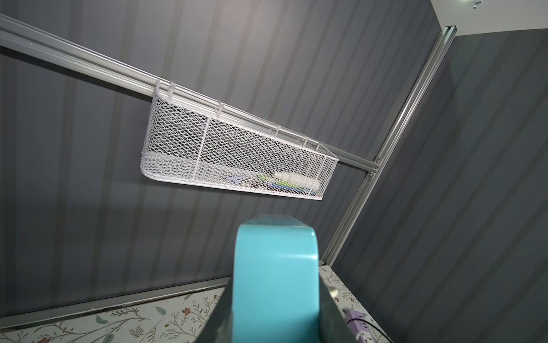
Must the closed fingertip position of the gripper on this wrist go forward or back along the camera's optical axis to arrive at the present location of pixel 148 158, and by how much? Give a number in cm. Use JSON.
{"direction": "forward", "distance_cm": 19.4}

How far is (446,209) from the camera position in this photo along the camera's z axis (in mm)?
602

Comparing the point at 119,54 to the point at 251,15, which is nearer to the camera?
the point at 119,54

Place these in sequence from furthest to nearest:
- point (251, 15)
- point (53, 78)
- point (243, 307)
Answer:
point (251, 15) → point (53, 78) → point (243, 307)

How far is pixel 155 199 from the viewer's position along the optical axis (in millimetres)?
414

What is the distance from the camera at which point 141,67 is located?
314 mm

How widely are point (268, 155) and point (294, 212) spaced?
0.28 m

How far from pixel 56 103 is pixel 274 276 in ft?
1.35

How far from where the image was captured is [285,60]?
426mm

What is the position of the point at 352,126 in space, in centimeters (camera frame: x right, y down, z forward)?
(25.5, -13.6, 62.4)

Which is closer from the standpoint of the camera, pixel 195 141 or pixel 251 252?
pixel 251 252

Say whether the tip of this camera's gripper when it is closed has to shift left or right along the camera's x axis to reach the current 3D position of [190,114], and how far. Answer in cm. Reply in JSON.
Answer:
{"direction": "left", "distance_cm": 14.6}

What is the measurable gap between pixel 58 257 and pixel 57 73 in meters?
0.32

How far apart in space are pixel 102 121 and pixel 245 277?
38.9cm

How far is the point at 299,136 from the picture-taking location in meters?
0.49

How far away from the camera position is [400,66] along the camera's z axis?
24.38 inches

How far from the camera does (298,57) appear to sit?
436 mm

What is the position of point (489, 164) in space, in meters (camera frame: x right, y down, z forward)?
(0.612, -0.020, 0.544)

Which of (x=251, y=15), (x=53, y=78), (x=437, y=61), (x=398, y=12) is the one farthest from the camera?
(x=437, y=61)

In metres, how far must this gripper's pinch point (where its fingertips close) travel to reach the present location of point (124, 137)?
0.38

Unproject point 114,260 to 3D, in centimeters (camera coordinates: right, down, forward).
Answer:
(-35.3, 18.5, 42.5)

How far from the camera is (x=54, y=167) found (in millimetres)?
314

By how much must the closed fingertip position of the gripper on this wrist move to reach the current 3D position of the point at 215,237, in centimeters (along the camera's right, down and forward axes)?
(-16.2, 12.3, 44.2)

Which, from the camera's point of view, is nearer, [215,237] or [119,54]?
[119,54]

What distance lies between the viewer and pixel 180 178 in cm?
28.7

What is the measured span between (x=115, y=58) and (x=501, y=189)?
0.91 m

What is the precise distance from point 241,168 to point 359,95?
0.42m
